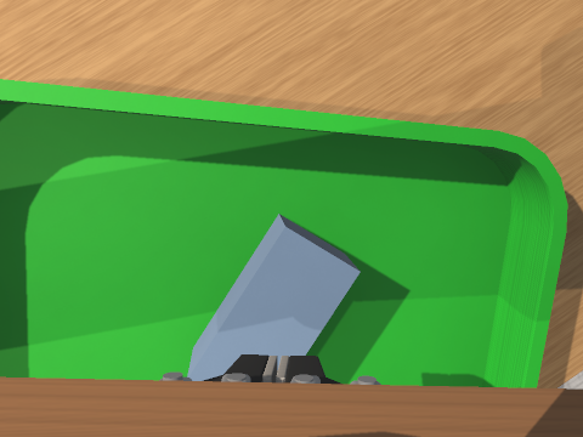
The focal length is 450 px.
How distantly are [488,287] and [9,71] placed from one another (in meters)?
0.239

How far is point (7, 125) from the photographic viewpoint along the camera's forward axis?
0.620 ft

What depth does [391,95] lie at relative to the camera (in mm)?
207

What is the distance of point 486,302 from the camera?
9.05 inches

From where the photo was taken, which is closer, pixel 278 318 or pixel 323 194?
pixel 278 318

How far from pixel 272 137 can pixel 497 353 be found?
0.159 metres

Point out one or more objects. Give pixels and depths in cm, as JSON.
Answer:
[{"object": "tray", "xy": [188, 210], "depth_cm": 20.3}, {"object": "block", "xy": [276, 301], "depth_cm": 18.5}]

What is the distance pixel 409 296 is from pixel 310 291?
65 millimetres

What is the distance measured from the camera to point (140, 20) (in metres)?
0.189

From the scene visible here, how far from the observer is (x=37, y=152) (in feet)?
0.630

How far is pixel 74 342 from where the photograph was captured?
0.685 feet

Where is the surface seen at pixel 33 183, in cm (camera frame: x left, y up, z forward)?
(10.6, 1.4, 19.4)

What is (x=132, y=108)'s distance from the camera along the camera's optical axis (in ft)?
0.533

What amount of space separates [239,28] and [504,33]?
4.88 inches

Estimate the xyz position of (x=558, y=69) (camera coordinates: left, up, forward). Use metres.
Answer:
(-0.132, 0.073, 0.214)

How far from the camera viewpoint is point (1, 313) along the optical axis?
20.3 cm
